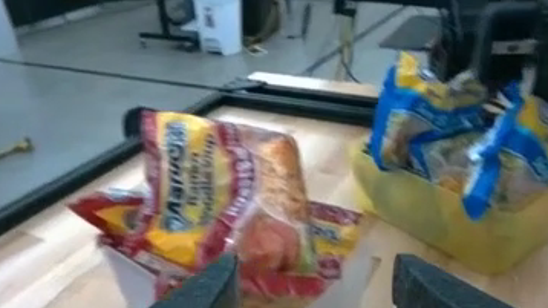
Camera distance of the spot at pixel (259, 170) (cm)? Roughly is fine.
33 cm
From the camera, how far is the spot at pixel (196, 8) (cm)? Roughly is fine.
449 cm
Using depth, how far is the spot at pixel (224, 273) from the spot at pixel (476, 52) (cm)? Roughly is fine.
36 cm
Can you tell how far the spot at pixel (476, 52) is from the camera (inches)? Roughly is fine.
15 in
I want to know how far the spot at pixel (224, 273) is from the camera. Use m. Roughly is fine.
0.09 m
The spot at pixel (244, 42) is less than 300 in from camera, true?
Yes
